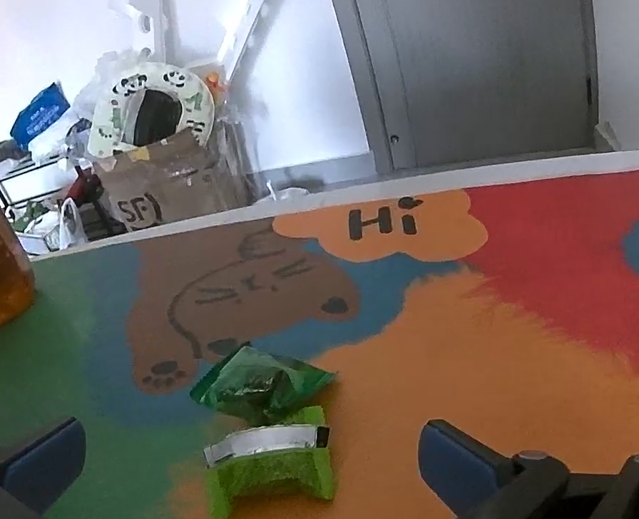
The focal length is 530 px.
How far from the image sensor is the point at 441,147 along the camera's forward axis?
1.883 meters

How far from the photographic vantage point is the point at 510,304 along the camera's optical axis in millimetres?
293

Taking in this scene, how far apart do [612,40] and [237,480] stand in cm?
173.4

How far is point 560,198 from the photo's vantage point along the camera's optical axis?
0.364 metres

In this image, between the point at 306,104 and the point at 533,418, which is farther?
the point at 306,104

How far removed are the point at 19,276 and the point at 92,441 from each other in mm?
201

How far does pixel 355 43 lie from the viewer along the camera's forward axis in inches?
65.83

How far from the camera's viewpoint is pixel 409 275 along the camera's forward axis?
33.5 centimetres

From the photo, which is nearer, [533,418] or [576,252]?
[533,418]

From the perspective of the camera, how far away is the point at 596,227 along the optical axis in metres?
0.329

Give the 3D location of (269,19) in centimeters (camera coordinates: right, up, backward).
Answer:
(-14.6, 79.7, -163.9)

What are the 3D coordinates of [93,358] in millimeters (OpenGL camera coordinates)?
(-155, -67, -339)

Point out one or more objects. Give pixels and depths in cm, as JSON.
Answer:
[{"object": "darker green packet", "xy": [259, 381], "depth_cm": 24.7}]

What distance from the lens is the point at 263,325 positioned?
0.328 meters

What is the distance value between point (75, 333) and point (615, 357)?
36.0cm

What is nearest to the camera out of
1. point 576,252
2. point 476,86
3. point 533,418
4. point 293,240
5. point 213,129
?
point 533,418

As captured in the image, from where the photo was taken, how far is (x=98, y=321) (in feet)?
1.225

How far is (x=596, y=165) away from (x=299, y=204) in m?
0.252
